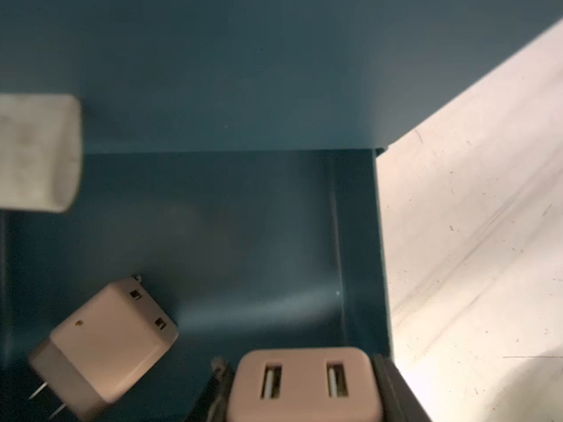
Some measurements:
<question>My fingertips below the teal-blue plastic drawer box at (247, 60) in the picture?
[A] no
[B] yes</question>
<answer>[B]</answer>
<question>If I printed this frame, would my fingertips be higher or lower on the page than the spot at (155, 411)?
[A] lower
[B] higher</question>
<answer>[B]</answer>
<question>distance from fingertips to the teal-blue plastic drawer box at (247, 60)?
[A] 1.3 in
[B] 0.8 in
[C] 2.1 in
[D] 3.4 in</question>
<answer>[D]</answer>
